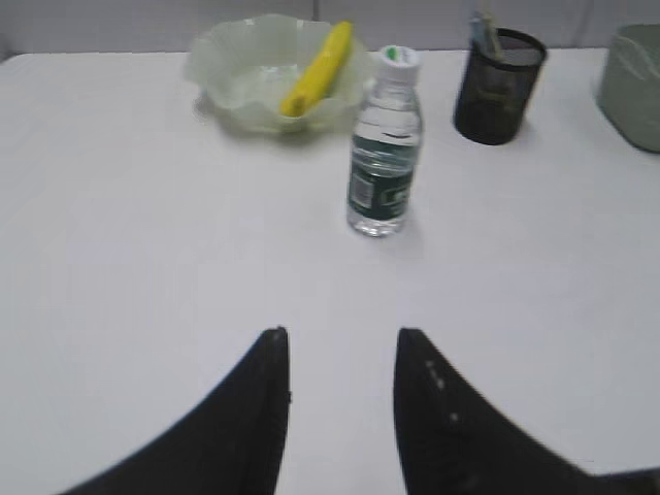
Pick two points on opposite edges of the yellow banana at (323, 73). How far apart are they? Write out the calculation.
Actual span ≈ 3.0 cm
Endpoints: (310, 64), (332, 79)
Span in pixels = √((332 - 310)² + (79 - 64)²) = 27 px
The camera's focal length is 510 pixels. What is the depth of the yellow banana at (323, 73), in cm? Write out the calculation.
Depth = focal length × actual span / span in pixels = 510 × 3.0 / 27 = 56.7 cm
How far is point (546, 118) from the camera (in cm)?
63.2
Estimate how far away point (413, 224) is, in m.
0.491
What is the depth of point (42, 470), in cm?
32.1
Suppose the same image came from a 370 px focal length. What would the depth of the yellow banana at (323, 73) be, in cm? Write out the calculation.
Depth = focal length × actual span / span in pixels = 370 × 3.0 / 27 = 41.1 cm
